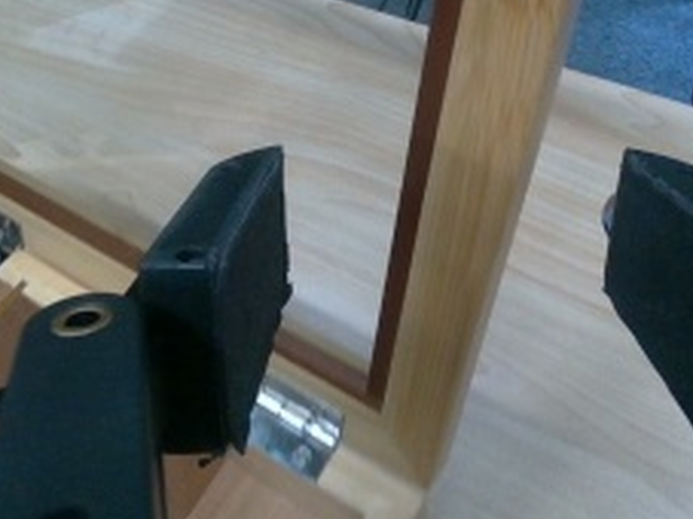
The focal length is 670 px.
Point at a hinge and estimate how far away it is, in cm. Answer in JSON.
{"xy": [294, 431], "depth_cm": 18.4}
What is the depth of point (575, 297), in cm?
28.8
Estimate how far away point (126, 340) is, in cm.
6.4
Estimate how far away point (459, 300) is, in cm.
14.9
